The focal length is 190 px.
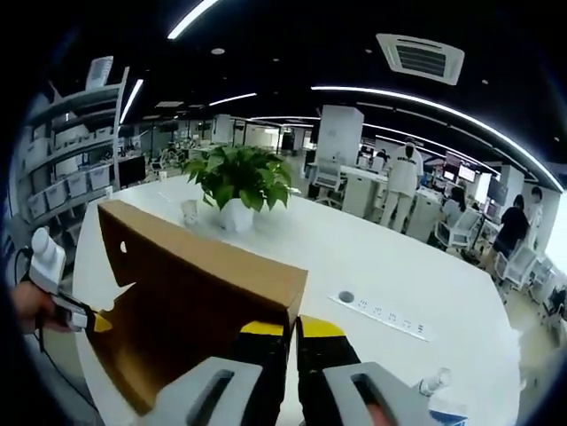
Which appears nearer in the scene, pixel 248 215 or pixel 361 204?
pixel 248 215

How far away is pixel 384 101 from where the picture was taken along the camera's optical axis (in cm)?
370.3

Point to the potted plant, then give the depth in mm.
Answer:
(237, 182), 543 mm

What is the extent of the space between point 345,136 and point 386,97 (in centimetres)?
179.8

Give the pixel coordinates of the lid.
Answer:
[190, 284]

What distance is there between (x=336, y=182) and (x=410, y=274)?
2.801 m

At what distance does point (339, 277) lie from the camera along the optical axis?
0.492 m

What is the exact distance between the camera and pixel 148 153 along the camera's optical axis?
14.801 ft

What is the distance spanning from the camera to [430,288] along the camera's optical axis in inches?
18.12

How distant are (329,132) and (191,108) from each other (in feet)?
15.481

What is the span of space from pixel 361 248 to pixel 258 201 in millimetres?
399

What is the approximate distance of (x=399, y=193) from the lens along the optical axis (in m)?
2.319

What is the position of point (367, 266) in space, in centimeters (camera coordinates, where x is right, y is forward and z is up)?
(23.4, 55.1, -11.8)

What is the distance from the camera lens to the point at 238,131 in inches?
209.56

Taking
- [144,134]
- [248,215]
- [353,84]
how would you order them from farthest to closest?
[144,134]
[353,84]
[248,215]

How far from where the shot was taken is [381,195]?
3.120 metres

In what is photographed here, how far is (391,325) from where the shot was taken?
343 millimetres

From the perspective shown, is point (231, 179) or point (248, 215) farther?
point (248, 215)

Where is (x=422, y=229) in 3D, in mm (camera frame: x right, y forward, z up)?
(2056, 2476, -3)
